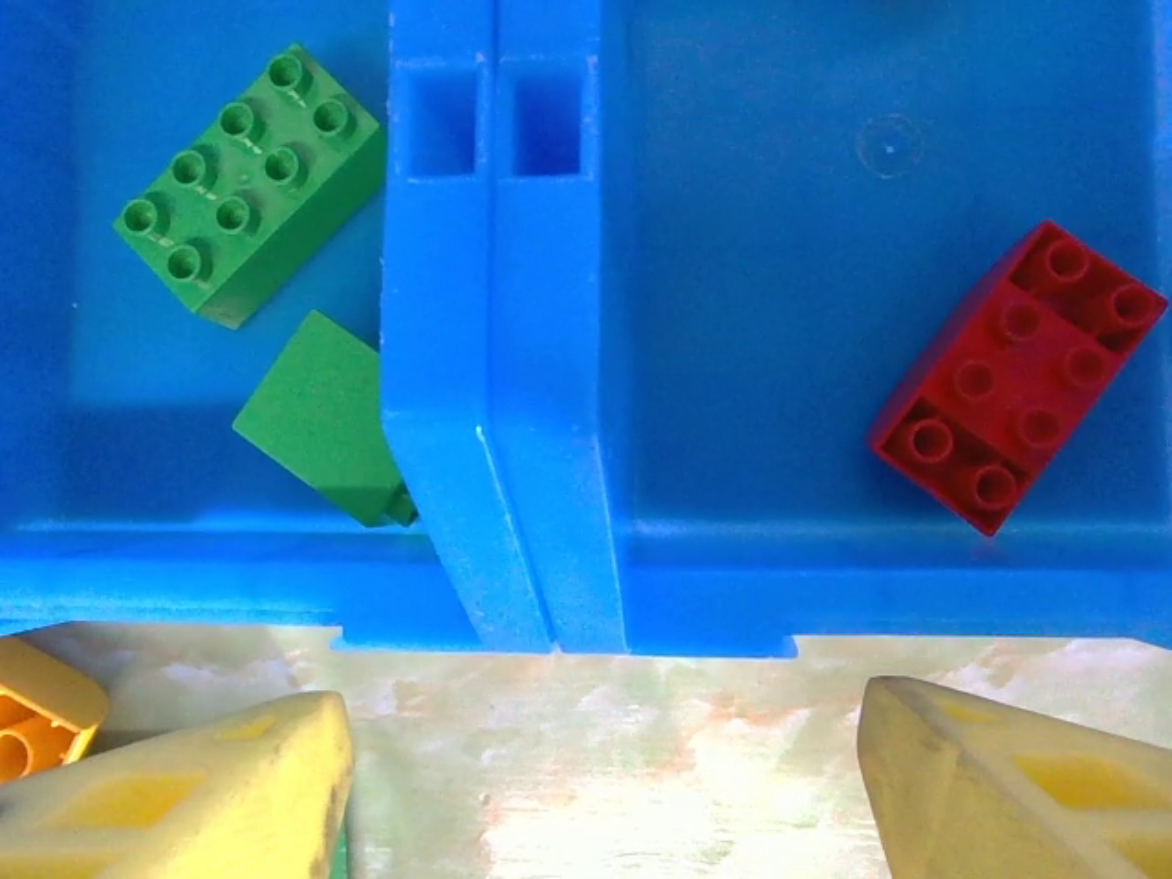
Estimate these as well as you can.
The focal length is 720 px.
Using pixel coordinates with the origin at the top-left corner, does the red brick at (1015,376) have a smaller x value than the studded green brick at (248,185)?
No.
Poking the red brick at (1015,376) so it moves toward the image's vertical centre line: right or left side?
Right.
